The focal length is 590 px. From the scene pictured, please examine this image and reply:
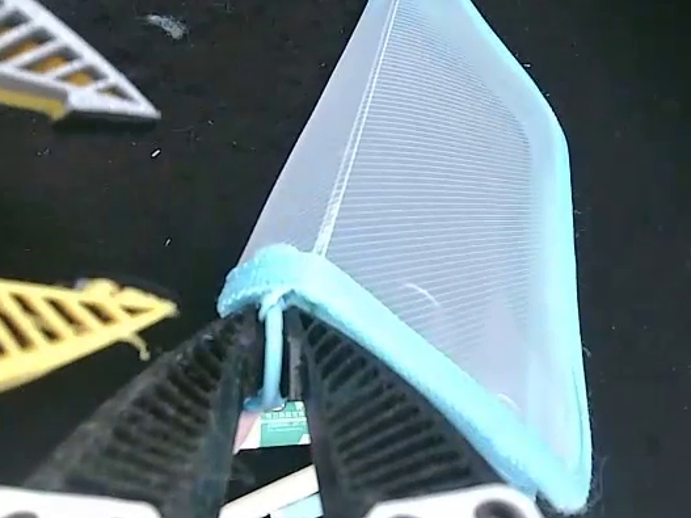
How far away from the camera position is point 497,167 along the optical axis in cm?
28.6

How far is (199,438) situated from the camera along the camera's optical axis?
0.088 metres

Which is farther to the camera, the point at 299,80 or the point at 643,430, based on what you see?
the point at 643,430

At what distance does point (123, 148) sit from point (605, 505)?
1.028 feet

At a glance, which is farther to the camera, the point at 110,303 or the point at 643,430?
the point at 643,430

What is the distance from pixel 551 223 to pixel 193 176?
176 mm

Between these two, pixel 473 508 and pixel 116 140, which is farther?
pixel 116 140

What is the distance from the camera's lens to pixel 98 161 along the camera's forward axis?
256mm

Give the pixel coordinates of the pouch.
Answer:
(437, 220)

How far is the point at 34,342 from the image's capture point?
8.7 centimetres

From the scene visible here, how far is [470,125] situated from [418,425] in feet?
0.682

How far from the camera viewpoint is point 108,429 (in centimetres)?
8.5

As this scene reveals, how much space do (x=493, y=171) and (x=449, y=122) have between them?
33 mm

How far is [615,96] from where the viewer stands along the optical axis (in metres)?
0.327

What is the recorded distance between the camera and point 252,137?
27.4 centimetres

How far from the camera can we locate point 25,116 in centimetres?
24.7

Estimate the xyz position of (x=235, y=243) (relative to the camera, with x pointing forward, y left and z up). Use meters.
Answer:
(0.276, 0.052, 0.007)

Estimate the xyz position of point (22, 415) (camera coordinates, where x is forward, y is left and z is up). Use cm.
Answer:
(25.6, 14.1, -6.8)
